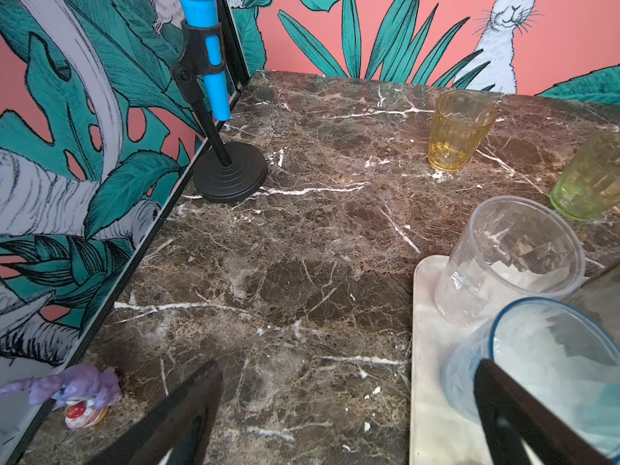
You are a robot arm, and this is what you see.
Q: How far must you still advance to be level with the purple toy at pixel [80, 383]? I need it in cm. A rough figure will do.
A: 9
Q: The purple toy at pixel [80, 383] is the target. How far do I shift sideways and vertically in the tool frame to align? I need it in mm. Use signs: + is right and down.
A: (-235, 136)
